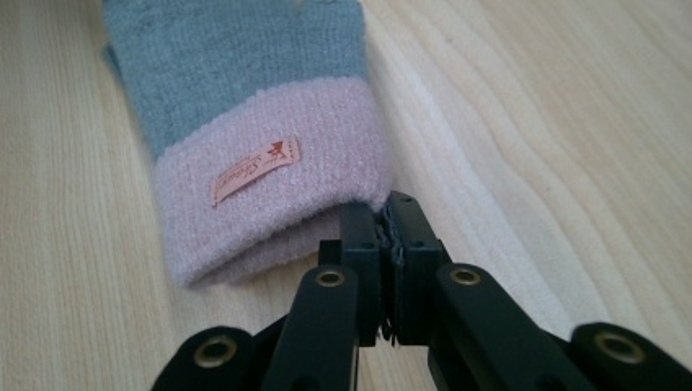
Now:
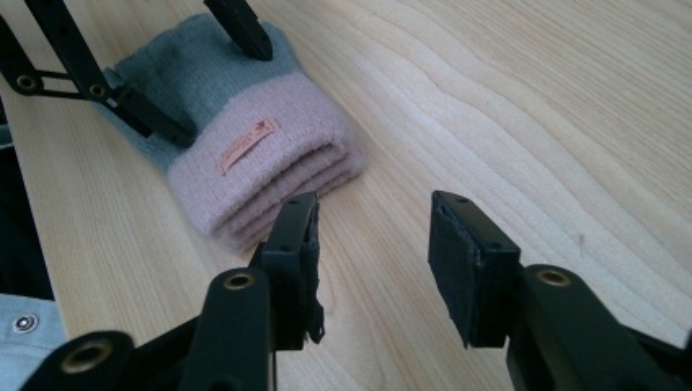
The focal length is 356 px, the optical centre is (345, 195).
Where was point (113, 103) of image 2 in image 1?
moved
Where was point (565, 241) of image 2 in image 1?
hidden
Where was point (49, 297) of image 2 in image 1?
out of view
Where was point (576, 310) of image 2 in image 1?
on the gripper
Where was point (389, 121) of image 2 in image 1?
[437, 175]
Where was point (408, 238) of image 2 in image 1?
hidden
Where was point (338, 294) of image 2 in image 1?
hidden
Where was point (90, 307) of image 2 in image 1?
[32, 293]
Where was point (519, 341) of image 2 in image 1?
on the gripper
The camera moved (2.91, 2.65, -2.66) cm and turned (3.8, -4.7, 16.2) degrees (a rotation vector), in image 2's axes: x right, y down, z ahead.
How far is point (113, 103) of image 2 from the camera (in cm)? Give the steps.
Match in image 1: it moved, so can't triangulate
Depth ≈ 16.1 cm
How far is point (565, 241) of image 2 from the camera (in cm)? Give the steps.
Match in image 1: hidden, so can't triangulate
Depth ≈ 14.7 cm
